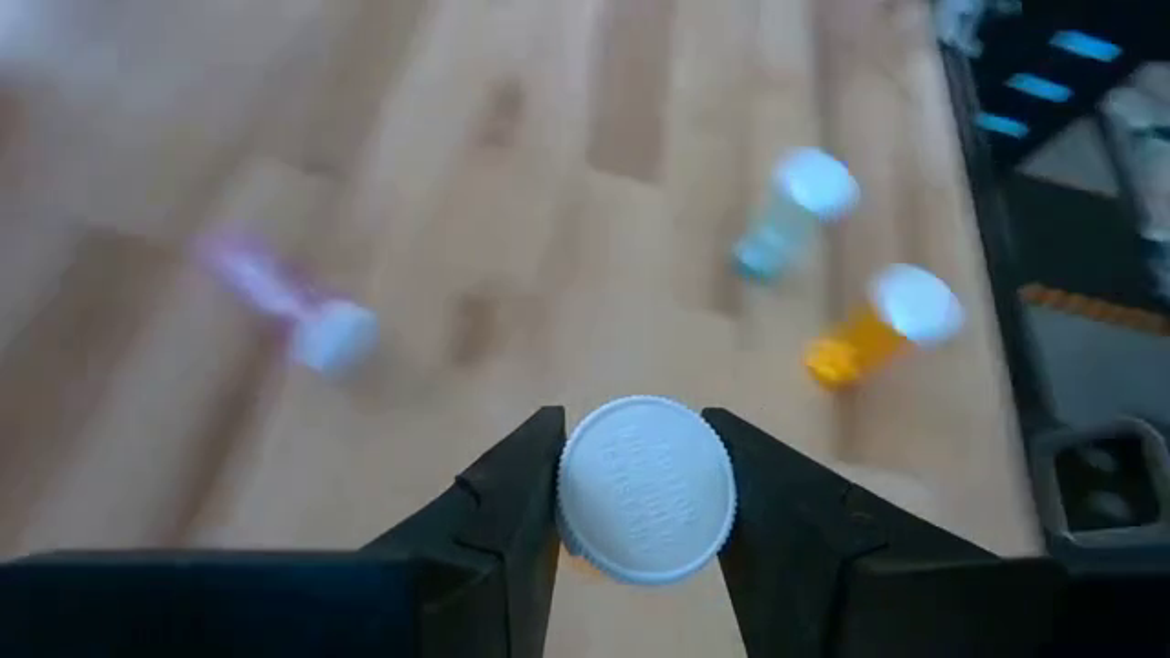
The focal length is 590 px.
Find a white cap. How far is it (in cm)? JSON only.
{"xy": [644, 547], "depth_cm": 7.7}
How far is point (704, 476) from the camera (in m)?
0.081
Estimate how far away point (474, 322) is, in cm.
24.3
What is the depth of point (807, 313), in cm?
28.2
